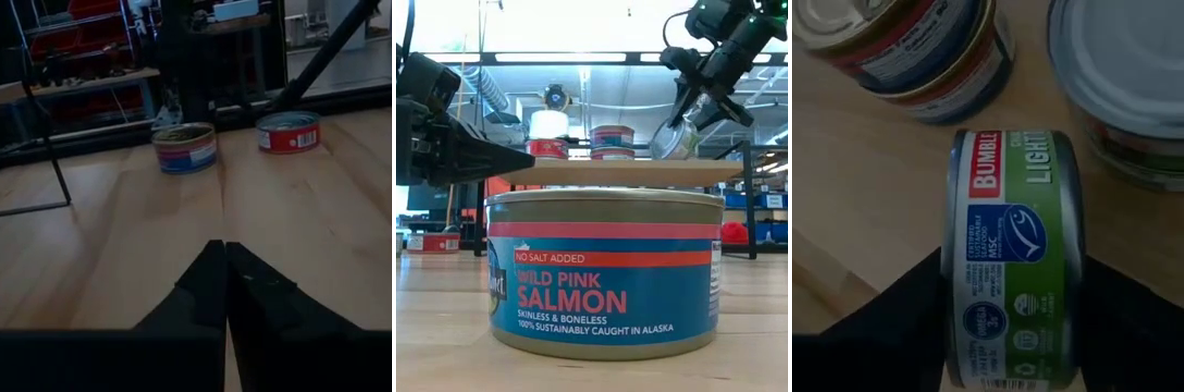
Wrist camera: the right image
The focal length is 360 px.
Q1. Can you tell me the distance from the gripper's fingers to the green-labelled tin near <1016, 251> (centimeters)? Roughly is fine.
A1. 3

